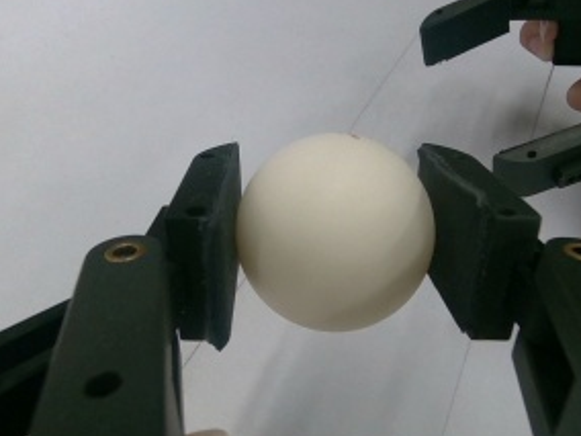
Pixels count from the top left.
Estimate how far from the lens the cream-white ball near (336,232) is. A rough figure will do. It may not be in the frame, in which case answer missing.
0.07 m

Could you check which is nearer to the camera, the surface at (295,414) or the surface at (338,91)?
the surface at (295,414)

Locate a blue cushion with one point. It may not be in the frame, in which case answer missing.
missing

distance camera the surface at (348,199)
A rough figure will do.
0.07 m

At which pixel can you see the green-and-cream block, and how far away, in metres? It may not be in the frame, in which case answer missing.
missing

